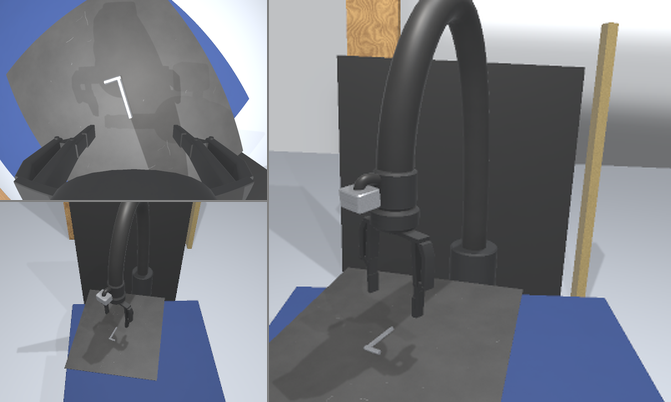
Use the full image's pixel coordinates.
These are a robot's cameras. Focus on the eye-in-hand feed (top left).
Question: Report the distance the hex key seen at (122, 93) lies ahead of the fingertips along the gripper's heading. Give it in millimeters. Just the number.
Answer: 32

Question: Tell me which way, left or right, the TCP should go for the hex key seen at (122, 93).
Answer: left

